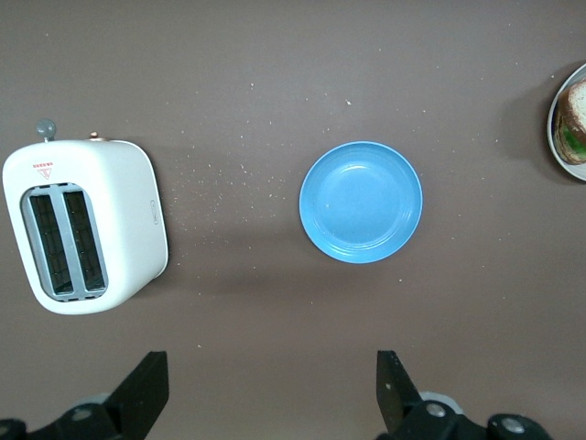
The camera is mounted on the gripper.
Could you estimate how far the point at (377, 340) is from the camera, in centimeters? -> 64.3 centimeters
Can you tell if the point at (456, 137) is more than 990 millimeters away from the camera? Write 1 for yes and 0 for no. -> 0
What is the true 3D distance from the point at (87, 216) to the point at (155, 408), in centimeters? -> 39.0 centimeters
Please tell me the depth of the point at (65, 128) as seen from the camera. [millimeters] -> 567 millimeters
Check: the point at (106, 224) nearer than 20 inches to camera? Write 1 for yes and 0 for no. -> 1
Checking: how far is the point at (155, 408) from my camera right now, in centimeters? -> 13.7 centimeters
